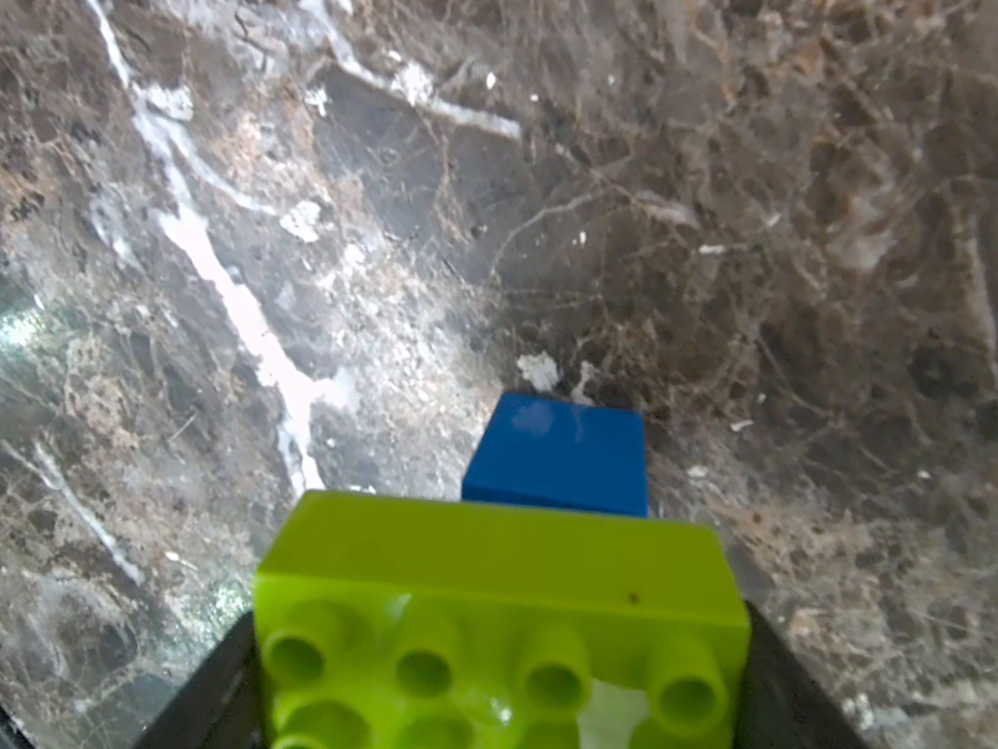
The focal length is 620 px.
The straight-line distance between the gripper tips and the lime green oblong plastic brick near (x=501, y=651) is 2 cm.
